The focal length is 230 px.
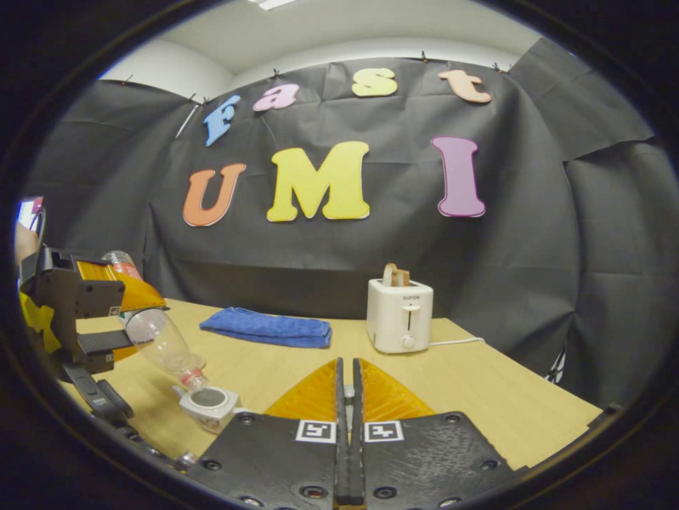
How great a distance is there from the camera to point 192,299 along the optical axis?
2.555 ft

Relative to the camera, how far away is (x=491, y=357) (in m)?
0.365

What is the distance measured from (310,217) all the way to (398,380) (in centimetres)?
57.7

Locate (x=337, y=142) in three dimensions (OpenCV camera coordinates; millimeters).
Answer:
(-14, -461, 723)

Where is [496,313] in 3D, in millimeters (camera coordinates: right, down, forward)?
(484, 203, 554)

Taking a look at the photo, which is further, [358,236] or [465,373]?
[358,236]

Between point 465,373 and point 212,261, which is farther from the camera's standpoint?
point 212,261

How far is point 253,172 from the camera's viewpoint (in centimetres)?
78.7

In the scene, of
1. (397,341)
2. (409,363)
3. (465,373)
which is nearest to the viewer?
(465,373)

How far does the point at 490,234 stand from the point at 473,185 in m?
0.172

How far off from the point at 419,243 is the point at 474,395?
0.490m

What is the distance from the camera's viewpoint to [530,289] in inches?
19.96

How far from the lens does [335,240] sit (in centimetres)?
68.9

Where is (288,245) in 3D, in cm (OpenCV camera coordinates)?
(-16.5, -3.5, 71.6)

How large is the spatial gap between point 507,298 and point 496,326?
0.108 m

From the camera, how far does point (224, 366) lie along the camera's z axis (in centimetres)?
34.5

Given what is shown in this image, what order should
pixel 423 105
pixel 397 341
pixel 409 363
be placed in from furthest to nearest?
pixel 423 105 → pixel 397 341 → pixel 409 363

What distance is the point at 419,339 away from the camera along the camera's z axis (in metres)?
0.437

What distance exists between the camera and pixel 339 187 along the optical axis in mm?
702

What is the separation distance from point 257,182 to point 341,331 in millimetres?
659

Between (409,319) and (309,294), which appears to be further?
(309,294)

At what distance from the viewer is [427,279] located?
646mm

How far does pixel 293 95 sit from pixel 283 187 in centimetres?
59.5
